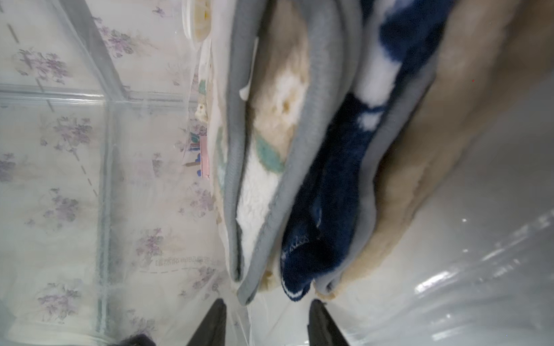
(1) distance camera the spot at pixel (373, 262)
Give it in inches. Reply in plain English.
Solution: The z-distance from the camera to the spot at pixel (373, 262) is 5.4in.
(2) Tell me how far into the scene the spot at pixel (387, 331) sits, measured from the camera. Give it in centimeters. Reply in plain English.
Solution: Along the camera's viewing axis, the spot at pixel (387, 331) is 15.3cm out.
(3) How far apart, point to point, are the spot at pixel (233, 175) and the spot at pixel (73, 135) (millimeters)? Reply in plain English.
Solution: The distance from the spot at pixel (233, 175) to the spot at pixel (73, 135) is 799mm.
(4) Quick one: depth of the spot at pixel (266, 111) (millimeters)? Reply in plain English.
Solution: The spot at pixel (266, 111) has a depth from the camera of 100mm.
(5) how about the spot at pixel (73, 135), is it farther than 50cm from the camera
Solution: yes
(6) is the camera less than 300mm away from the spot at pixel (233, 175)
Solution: yes
